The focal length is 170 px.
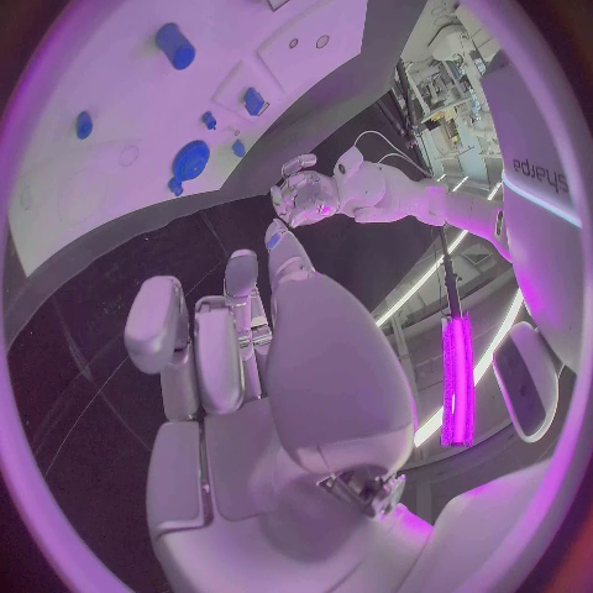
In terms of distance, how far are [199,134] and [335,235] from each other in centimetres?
102.9

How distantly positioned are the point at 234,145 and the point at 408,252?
147.4 cm

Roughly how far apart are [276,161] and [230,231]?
62.9 cm

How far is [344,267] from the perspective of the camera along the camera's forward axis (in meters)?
1.159

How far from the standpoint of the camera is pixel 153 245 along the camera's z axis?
590mm

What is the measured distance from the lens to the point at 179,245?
0.722 m

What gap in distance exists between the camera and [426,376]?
204.5 cm

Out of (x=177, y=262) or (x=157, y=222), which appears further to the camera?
(x=177, y=262)

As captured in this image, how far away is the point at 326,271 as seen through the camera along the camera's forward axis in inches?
44.93

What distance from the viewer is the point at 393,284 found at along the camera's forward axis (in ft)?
4.115

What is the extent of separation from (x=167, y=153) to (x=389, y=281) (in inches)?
58.07

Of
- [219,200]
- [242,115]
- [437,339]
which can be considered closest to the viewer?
[242,115]

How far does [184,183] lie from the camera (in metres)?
0.234

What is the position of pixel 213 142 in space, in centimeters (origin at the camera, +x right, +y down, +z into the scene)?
(-12.3, -19.4, 20.3)

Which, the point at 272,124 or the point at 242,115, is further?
the point at 272,124

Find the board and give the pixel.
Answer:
[111,185]

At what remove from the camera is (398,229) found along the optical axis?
3.716 feet

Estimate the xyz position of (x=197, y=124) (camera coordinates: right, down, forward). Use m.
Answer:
(-0.119, -0.176, 0.148)
